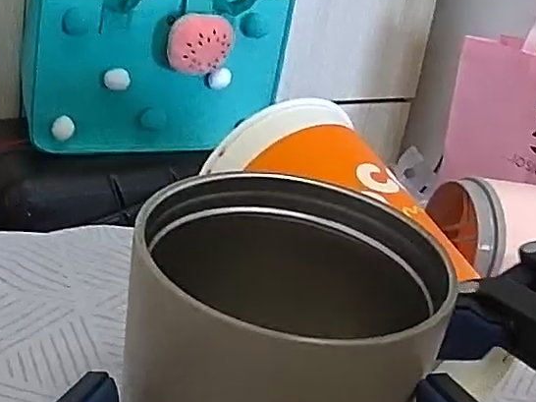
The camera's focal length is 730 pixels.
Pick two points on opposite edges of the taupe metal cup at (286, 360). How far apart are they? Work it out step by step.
True size: about 6.5 cm
Opposite edges: (125, 345), (424, 374)
Size in pixels = sqrt((424 - 125)^2 + (374 - 345)^2) = 300 px
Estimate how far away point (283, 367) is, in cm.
13.7
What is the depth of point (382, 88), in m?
1.235
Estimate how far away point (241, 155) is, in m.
0.302
